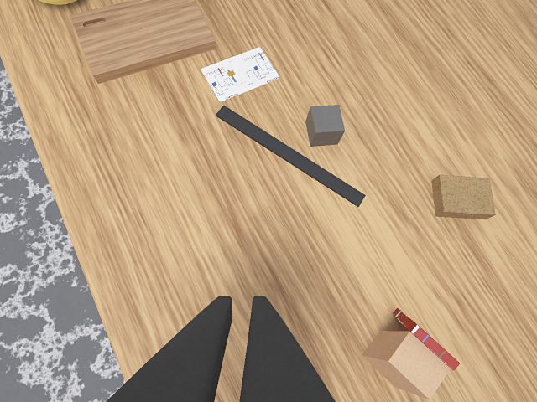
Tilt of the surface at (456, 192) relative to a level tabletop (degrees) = 0
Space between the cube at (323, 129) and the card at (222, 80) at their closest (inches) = 3
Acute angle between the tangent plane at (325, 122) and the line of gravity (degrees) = 90
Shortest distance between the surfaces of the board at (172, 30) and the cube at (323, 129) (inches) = 6
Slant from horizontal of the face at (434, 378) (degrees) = 0
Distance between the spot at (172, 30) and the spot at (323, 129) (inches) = 9
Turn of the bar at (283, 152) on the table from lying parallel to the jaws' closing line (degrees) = 32
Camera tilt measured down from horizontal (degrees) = 70
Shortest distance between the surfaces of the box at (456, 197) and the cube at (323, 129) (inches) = 5
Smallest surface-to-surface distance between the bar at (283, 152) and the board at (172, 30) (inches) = 3
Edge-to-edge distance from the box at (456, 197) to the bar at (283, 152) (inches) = 3
